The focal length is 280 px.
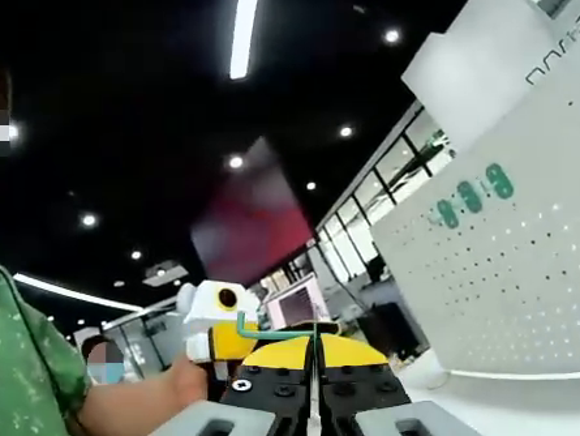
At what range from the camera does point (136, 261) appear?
445.8 centimetres

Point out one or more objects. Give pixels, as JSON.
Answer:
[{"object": "bare forearm", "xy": [134, 405]}]

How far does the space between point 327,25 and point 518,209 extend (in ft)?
8.819

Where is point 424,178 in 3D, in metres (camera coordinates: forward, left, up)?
(3.795, -2.022, 0.596)

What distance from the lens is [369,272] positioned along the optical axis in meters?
2.985

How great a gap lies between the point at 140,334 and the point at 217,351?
22.174 feet

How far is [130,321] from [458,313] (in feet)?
22.514

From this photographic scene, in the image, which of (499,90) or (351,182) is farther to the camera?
(351,182)

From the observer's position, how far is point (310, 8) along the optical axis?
1.951 m

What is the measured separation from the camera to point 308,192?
5146 mm

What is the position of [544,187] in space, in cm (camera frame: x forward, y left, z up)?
(19.5, -26.3, 3.0)

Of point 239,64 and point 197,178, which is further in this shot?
point 197,178

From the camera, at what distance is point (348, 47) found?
2.510 m

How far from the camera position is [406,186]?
420.5cm

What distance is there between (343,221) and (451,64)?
417.6 centimetres

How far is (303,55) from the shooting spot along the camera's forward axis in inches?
96.15

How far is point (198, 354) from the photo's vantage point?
0.218 metres

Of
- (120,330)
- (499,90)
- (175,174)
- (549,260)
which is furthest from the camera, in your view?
(120,330)
